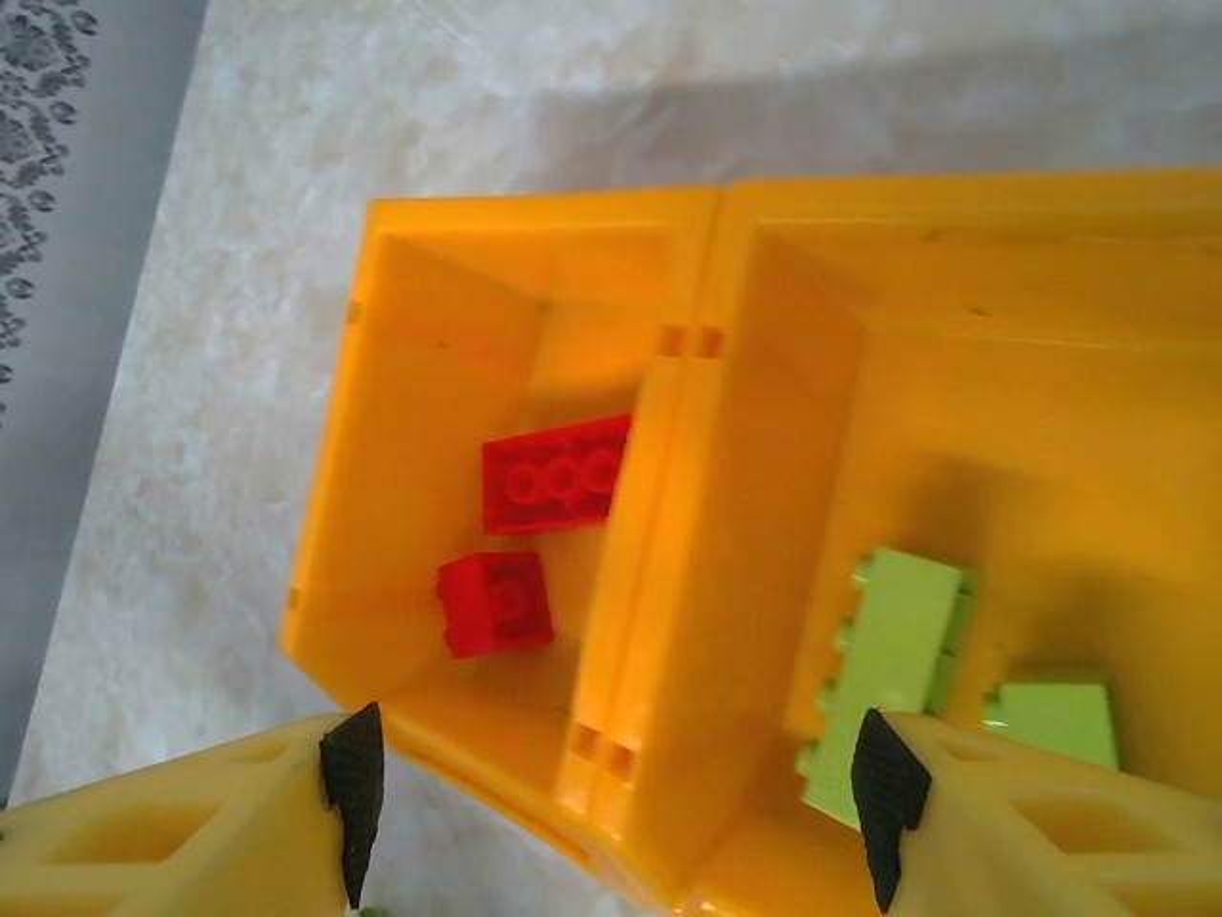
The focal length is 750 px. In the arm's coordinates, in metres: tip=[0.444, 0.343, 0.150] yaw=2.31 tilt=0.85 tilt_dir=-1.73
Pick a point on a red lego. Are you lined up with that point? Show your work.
Red lego: pixel (548, 478)
Spot straight below the gripper: (861, 681)
Gap right in the image ≈ -0.100 m
Gap up in the image ≈ 0.058 m
Image right, in the arm's axes = (cos(yaw), sin(yaw)) = (cos(2.31), sin(2.31)) = (-0.674, 0.739)
Image up, in the arm's axes = (-sin(yaw), cos(yaw)) = (-0.739, -0.674)
Move = gap right * image right + gap up * image up = -0.100 * (-0.674, 0.739) + 0.058 * (-0.739, -0.674) = (0.025, -0.113) m
New position = tip + move = (0.444, 0.343) + (0.025, -0.113) = (0.469, 0.230) m
Distance to move = sqrt(0.025^2 + (-0.113)^2) = 0.116 m
Lined up (within 0.02 m)? 0.116 >= 0.02, so no
